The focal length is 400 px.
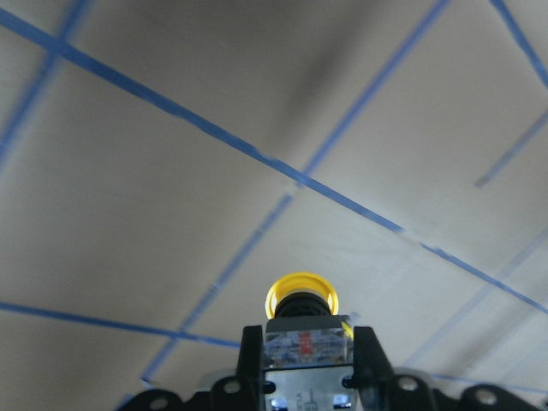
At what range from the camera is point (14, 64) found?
10.26 inches

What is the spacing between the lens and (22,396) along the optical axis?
418 millimetres

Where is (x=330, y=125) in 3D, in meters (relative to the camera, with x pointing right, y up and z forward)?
(0.049, 0.074, 0.370)

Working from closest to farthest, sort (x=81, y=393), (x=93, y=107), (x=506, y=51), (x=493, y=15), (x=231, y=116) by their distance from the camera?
(x=93, y=107), (x=231, y=116), (x=493, y=15), (x=506, y=51), (x=81, y=393)

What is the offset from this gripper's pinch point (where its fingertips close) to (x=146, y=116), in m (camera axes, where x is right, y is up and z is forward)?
(-0.114, 0.127, 0.148)

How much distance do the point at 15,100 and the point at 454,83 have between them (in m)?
0.379

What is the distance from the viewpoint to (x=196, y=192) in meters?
0.359

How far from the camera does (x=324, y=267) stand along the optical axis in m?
0.474

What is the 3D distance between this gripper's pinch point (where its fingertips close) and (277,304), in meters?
0.032

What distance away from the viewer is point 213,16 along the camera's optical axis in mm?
286

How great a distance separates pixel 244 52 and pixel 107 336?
0.317 meters

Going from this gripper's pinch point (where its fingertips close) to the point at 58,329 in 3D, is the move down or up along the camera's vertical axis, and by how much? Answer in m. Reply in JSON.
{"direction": "down", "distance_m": 0.064}

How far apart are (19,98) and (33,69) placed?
0.023m

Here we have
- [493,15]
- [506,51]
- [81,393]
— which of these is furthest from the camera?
[81,393]

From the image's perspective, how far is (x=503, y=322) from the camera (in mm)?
723

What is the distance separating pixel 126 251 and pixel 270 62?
0.212 m

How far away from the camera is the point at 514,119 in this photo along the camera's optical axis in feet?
1.469

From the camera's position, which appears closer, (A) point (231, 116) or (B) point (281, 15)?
(B) point (281, 15)

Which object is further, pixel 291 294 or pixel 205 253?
pixel 205 253

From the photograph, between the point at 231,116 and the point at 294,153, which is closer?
the point at 231,116

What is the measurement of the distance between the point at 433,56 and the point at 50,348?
0.468 metres

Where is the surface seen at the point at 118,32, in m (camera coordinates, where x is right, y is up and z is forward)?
(-0.109, 0.119, 0.271)

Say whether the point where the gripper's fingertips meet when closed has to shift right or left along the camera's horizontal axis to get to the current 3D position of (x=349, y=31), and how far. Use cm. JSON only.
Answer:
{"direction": "right", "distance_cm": 4.8}

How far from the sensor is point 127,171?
32.6 centimetres

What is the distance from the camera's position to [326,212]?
0.428 metres

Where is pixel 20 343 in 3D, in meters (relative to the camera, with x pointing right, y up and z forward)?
(-0.248, -0.135, 0.381)

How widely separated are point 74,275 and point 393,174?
0.334 meters
